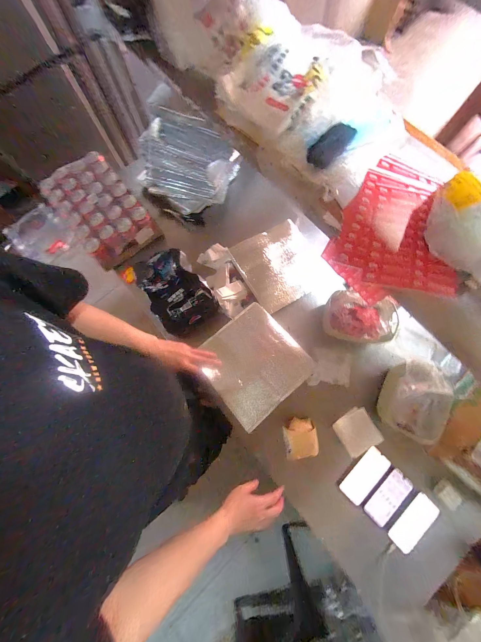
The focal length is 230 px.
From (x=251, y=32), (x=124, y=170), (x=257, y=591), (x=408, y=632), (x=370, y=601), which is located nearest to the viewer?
(x=251, y=32)

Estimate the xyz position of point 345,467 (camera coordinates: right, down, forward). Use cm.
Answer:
(30.7, 42.7, 67.2)

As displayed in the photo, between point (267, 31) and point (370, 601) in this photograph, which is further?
point (370, 601)

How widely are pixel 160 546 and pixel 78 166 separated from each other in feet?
3.736

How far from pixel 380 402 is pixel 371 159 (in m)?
0.641

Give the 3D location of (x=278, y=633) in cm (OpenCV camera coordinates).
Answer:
(16.3, 134.1, 98.6)

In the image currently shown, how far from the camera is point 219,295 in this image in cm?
78.7

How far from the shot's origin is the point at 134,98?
72.4cm

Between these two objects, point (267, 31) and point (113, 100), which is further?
point (113, 100)

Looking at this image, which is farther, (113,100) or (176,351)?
(113,100)

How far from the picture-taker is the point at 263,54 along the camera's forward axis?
471 millimetres

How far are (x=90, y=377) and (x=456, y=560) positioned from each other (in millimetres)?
1082

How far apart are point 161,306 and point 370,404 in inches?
28.35

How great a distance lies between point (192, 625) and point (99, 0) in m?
2.347

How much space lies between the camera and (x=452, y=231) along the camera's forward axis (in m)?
0.385

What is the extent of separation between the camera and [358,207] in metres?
0.435

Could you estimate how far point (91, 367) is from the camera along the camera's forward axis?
0.293 m

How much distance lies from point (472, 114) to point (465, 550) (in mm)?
2271

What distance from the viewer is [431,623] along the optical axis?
0.588m

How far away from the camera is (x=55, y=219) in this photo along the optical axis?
78.0cm

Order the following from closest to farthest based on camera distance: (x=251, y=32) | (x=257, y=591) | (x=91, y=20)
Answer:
1. (x=251, y=32)
2. (x=91, y=20)
3. (x=257, y=591)

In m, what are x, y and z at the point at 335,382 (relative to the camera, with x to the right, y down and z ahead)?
(0.306, 0.198, 0.742)

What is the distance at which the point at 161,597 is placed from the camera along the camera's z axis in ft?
1.270
